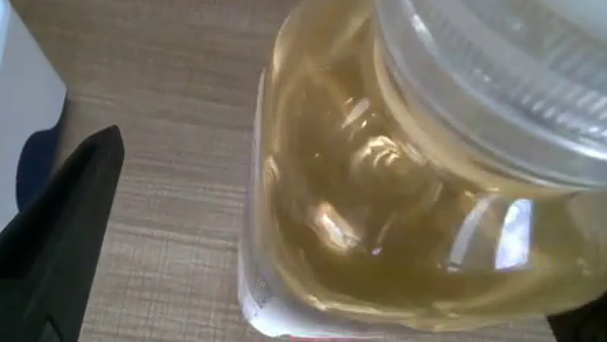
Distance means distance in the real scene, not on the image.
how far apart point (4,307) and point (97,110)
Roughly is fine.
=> 162mm.
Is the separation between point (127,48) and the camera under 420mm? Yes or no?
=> Yes.
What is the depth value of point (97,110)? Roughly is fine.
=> 208mm.
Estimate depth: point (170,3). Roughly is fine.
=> 242mm.
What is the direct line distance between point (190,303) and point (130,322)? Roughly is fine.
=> 25mm.
